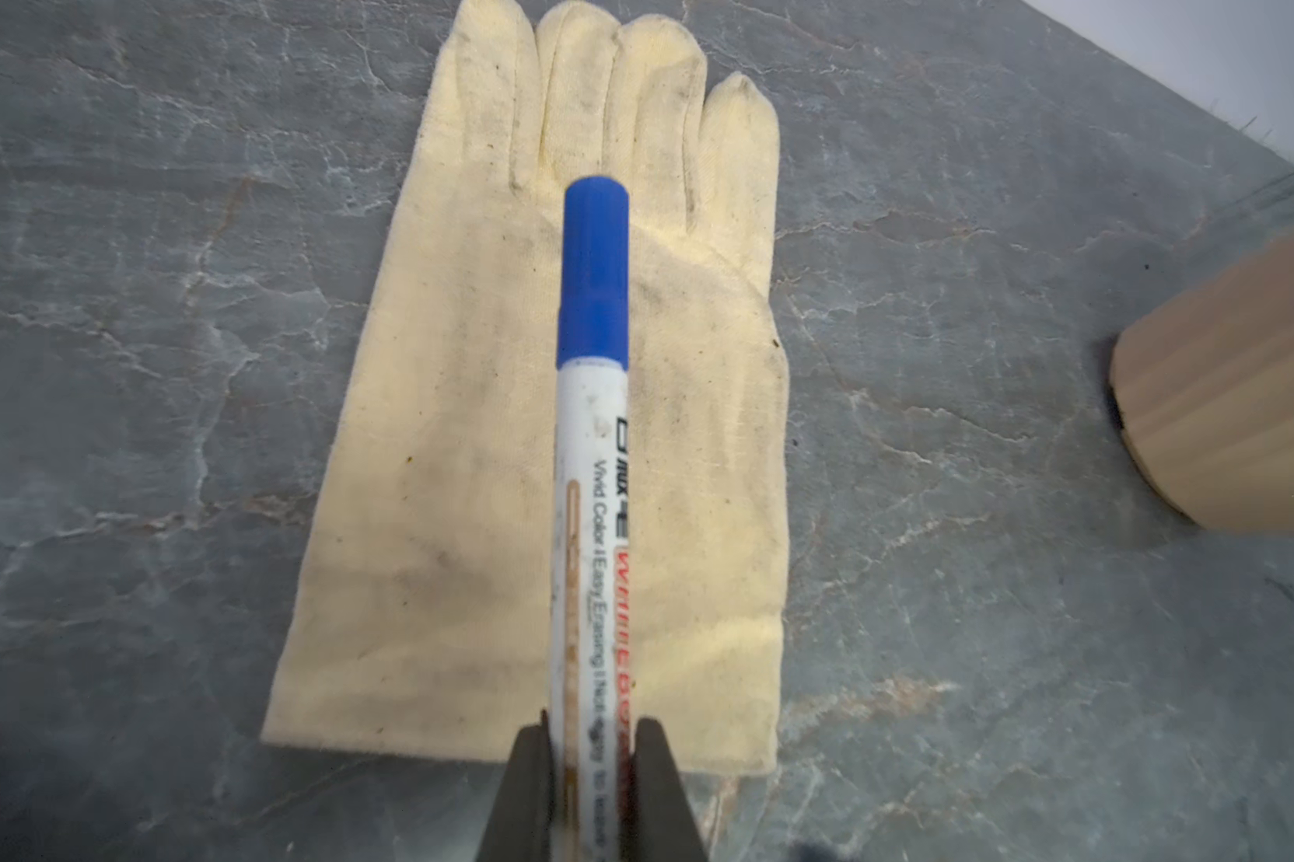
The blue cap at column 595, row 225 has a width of 0.5 inches.
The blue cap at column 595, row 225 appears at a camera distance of 4.0 inches.
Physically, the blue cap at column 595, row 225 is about 1.4 inches in length.
